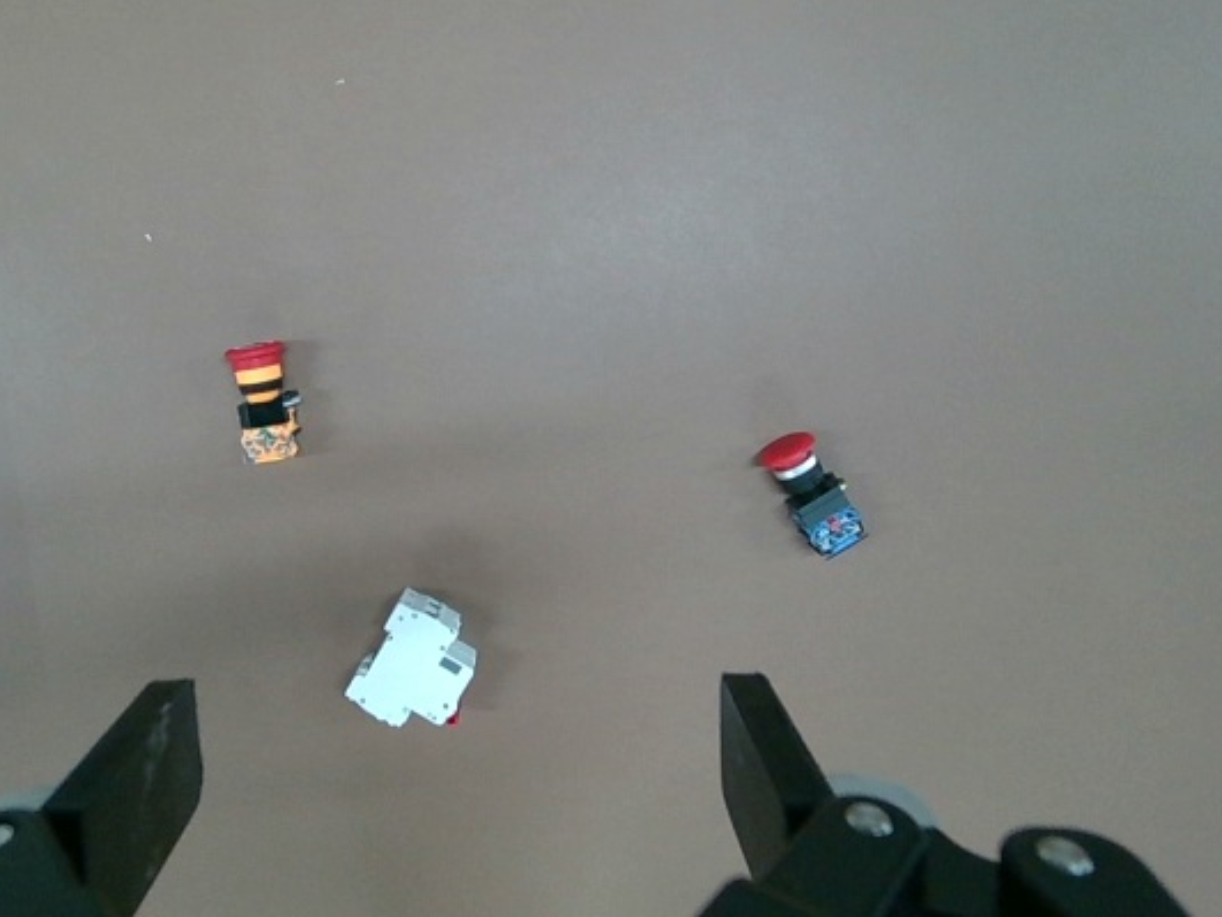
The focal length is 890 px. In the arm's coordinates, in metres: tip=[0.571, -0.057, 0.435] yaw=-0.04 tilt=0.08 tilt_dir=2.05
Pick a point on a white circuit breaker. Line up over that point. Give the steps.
White circuit breaker: at (416, 660)
Spot straight below the gripper: (522, 428)
Gap right in the picture ≈ -0.070 m
Gap up in the picture ≈ -0.149 m
Picture right, in the arm's axes = (cos(yaw), sin(yaw)) = (cos(-0.04), sin(-0.04)) = (0.999, -0.040)
Picture up, in the arm's axes = (-sin(yaw), cos(yaw)) = (0.040, 0.999)
Move = gap right × picture right + gap up × picture up = -0.070 × (0.999, -0.040) + (-0.149) × (0.040, 0.999) = (-0.076, -0.146) m
New position = tip + move = (0.571, -0.057) + (-0.076, -0.146) = (0.495, -0.203) m
Length of the move = √((-0.076)² + (-0.146)²) = 0.165 m
Lined up to begin with (within 0.02 m)? 0.165 ≥ 0.02, so no
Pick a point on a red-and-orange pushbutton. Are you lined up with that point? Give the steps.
Red-and-orange pushbutton: at (265, 405)
Spot straight below the gripper: (522, 428)
Gap right in the picture ≈ -0.167 m
Gap up in the picture ≈ 0.019 m
Picture right, in the arm's axes = (cos(yaw), sin(yaw)) = (cos(-0.04), sin(-0.04)) = (0.999, -0.040)
Picture up, in the arm's axes = (-sin(yaw), cos(yaw)) = (0.040, 0.999)
Move = gap right × picture right + gap up × picture up = -0.167 × (0.999, -0.040) + 0.019 × (0.040, 0.999) = (-0.166, 0.026) m
New position = tip + move = (0.571, -0.057) + (-0.166, 0.026) = (0.405, -0.031) m
Length of the move = √((-0.166)² + 0.026²) = 0.168 m
Lined up (within 0.02 m)? 0.168 ≥ 0.02, so no
